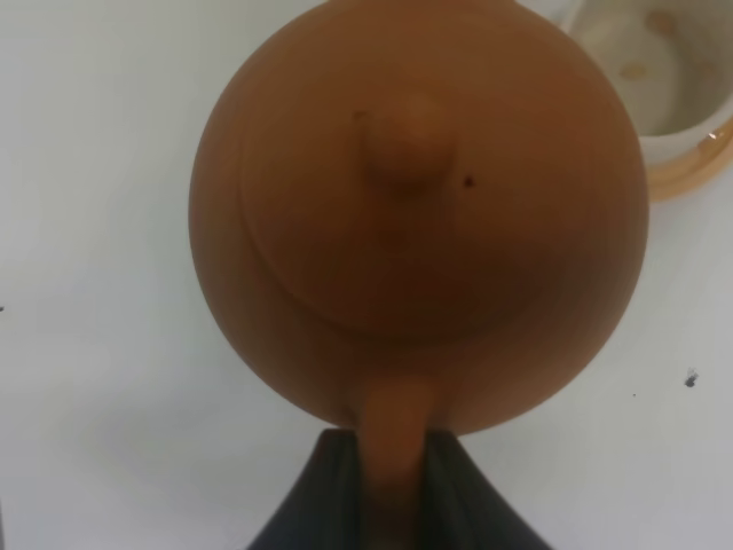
pixel (643, 134)-to-pixel (162, 217) depth gap:
3.4 cm
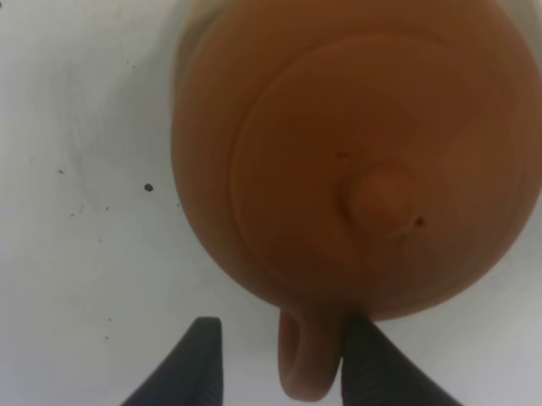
pixel (12, 83)-to-pixel (35, 233) depth gap:
2.2 cm
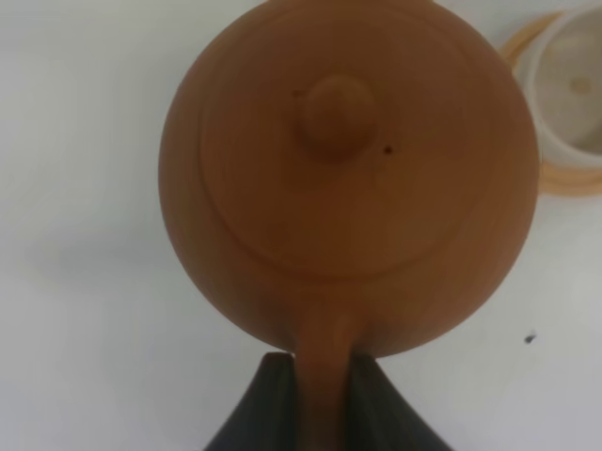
pixel (396, 409)-to-pixel (593, 76) depth gap:
12.5 cm
